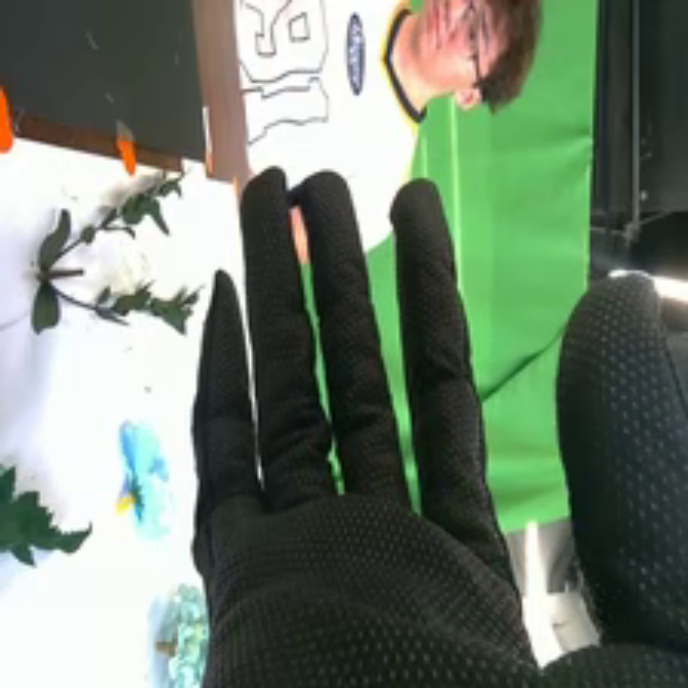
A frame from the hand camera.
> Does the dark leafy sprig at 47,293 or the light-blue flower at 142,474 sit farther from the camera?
light-blue flower
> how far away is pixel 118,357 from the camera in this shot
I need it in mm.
206
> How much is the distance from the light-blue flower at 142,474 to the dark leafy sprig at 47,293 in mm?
78
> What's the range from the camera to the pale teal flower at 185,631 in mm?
227
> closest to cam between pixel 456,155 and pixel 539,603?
pixel 456,155
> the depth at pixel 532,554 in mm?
3649
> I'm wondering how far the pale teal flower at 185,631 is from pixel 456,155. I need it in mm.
1417
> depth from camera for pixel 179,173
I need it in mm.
289
